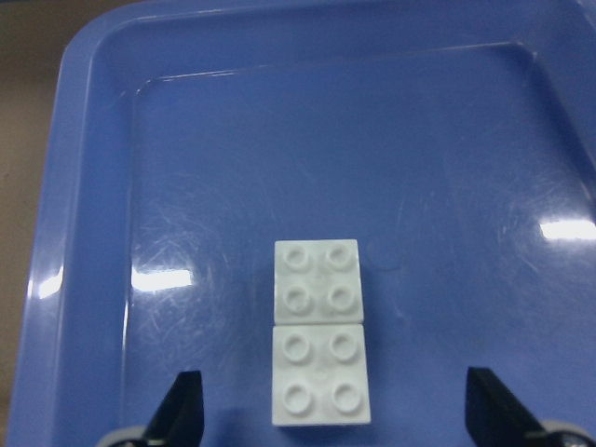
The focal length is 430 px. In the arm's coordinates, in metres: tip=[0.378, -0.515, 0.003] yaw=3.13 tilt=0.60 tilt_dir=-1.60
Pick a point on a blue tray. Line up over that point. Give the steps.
Blue tray: pixel (423, 130)
Spot straight below the gripper: (332, 382)
Error right in the image ≈ 0.051 m
Error up in the image ≈ 0.118 m
Image right, in the arm's axes = (cos(yaw), sin(yaw)) = (cos(3.13), sin(3.13)) = (-1.000, 0.012)
Image up, in the arm's axes = (-sin(yaw), cos(yaw)) = (-0.012, -1.000)
Move = error right × image right + error up × image up = 0.051 × (-1.000, 0.012) + 0.118 × (-0.012, -1.000) = (-0.052, -0.117) m
New position = tip + move = (0.378, -0.515) + (-0.052, -0.117) = (0.326, -0.632) m
Length of the move = √((-0.052)² + (-0.117)²) = 0.128 m
Lined up before moving (within 0.02 m)? 0.128 ≥ 0.02, so no
